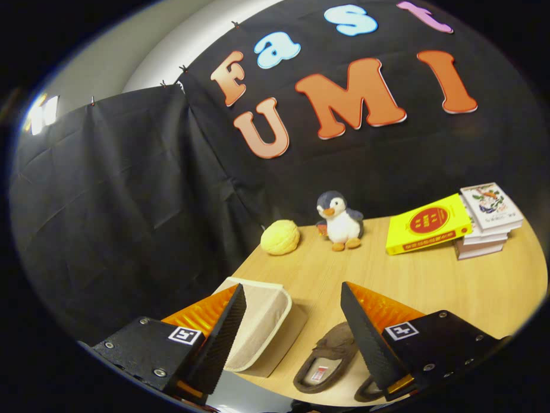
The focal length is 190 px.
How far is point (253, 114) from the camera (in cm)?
86.9
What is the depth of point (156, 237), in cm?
84.2
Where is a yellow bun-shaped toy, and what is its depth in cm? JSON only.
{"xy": [280, 238], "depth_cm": 76.9}
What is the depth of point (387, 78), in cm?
49.0
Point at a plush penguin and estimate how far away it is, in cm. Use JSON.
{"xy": [343, 220], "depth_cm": 67.5}
